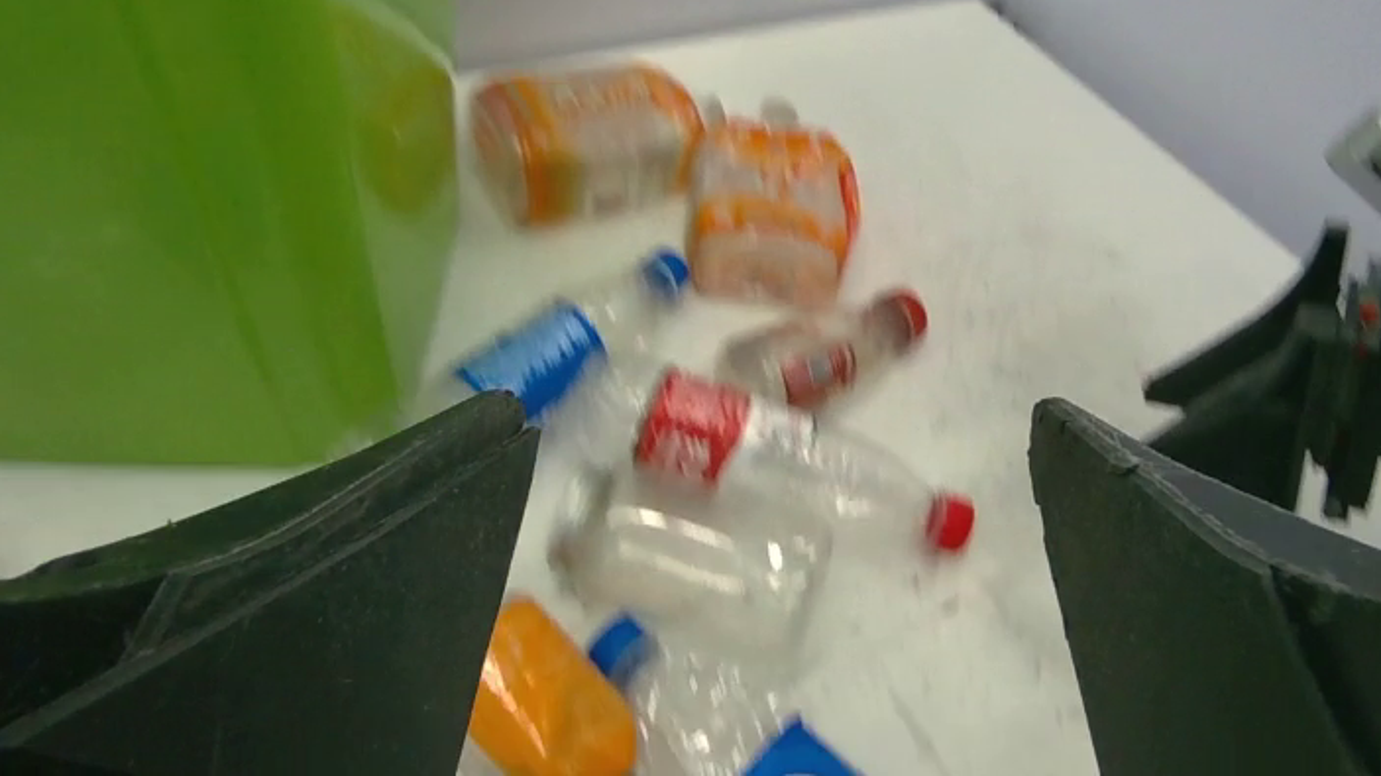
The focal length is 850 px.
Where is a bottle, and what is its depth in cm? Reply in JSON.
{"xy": [800, 362], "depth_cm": 48.3}
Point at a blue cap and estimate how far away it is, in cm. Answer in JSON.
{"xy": [661, 266], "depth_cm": 54.2}
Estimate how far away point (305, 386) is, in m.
0.39
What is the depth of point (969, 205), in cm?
71.2
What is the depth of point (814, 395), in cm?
49.0
